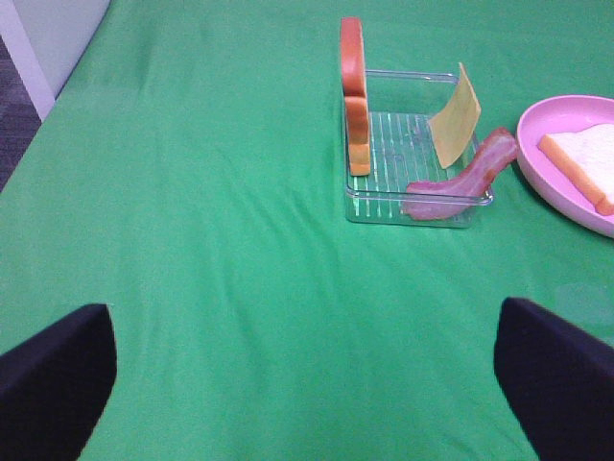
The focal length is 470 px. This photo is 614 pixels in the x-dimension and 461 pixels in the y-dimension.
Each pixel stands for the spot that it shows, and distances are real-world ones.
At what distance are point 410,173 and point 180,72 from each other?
1.045 ft

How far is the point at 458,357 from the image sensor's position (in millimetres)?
380

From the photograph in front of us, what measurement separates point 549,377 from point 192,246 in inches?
14.58

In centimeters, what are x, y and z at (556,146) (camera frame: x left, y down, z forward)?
(-27.2, -6.8, 51.7)

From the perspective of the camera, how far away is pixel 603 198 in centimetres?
47.4

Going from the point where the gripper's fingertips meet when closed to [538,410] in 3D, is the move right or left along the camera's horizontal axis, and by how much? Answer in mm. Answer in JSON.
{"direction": "right", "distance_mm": 51}

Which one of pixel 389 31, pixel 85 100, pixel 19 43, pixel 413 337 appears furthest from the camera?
pixel 389 31

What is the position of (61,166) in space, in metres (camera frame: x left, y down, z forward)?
(0.250, -0.044, 0.491)

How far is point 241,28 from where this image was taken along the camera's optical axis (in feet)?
2.245

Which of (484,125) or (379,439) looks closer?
(379,439)

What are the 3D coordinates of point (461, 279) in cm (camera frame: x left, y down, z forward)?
(-14.1, 6.3, 42.8)

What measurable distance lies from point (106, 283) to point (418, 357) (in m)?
0.266

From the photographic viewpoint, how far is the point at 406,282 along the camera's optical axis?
1.385ft

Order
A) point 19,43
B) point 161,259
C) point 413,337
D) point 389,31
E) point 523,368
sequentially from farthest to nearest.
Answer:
point 389,31 → point 19,43 → point 161,259 → point 413,337 → point 523,368

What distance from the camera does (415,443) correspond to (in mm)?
337

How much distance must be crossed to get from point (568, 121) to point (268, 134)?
0.355 metres

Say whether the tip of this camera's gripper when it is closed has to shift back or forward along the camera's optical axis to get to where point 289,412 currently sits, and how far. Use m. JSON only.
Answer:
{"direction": "forward", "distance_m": 0.225}

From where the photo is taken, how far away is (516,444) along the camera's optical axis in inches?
13.41

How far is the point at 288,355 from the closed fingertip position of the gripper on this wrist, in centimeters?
26.6

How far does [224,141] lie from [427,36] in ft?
1.181

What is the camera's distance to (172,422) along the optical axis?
0.338m

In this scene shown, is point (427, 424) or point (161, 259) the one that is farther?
point (161, 259)

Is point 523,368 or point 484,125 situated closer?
point 523,368

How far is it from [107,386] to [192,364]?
0.864 feet

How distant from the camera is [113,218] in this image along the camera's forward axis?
1.481ft

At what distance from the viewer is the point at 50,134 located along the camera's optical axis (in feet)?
1.707

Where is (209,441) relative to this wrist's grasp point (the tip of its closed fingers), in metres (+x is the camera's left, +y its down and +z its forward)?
(0.066, 0.129, 0.210)
